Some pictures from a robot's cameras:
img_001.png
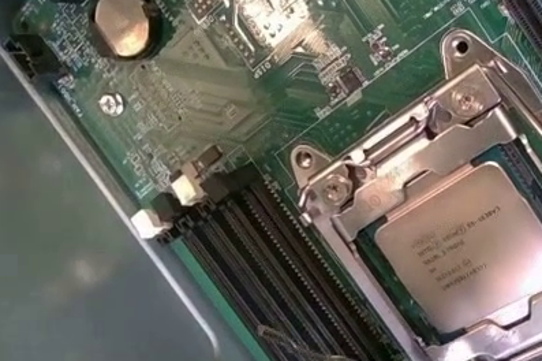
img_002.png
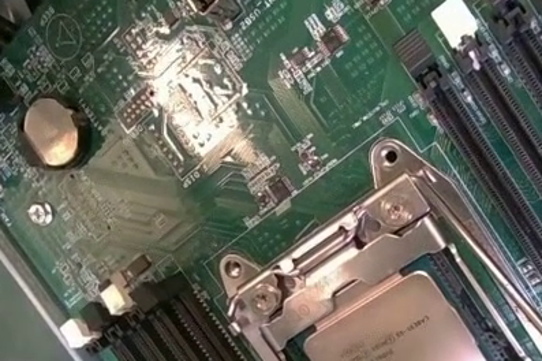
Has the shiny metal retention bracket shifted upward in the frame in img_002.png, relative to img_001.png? No.
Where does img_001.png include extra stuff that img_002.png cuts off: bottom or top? Bottom.
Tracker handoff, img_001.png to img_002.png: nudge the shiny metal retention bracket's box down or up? Down.
